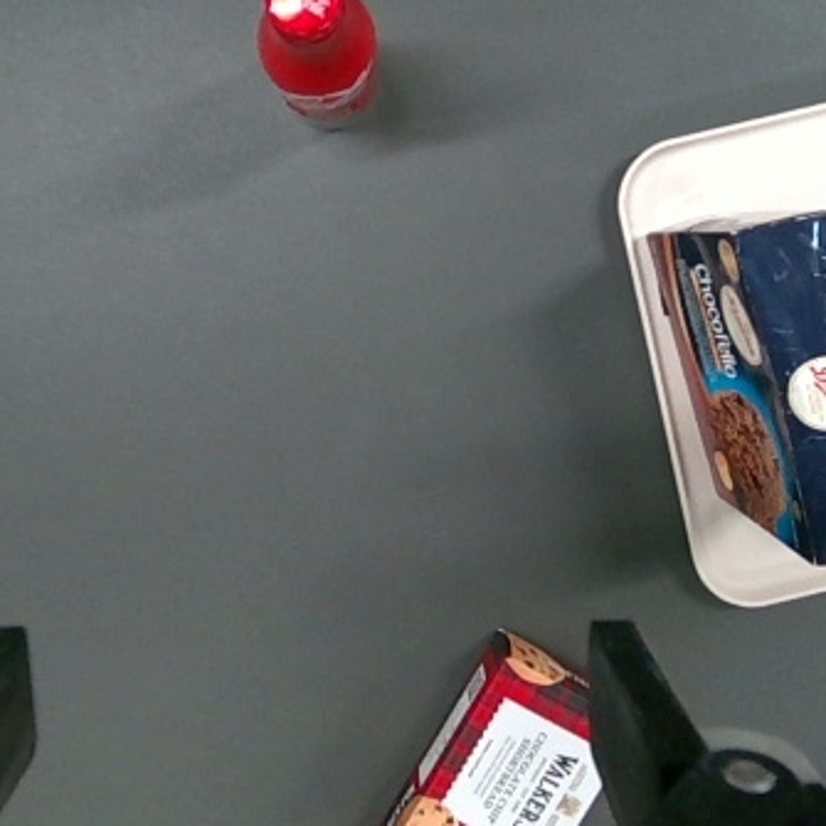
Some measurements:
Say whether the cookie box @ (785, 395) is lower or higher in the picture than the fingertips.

higher

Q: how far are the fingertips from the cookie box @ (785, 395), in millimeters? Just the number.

321

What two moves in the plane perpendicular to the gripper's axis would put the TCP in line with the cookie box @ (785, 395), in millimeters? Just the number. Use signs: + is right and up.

195, -24

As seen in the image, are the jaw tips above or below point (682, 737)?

above

